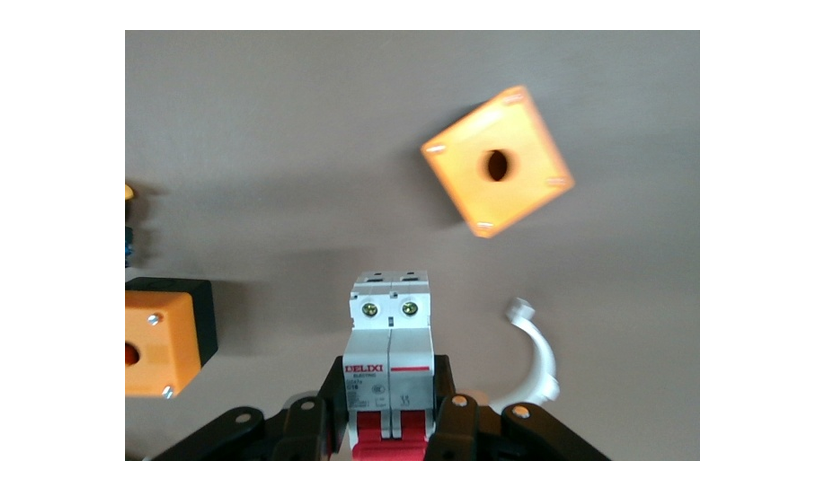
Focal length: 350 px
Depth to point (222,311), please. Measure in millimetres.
331
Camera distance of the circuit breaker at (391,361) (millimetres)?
138
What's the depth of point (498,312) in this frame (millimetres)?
336
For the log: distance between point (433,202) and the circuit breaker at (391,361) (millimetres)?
189
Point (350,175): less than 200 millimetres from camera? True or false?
false
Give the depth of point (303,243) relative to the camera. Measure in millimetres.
314
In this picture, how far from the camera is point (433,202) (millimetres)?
305
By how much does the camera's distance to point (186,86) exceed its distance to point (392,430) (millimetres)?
134
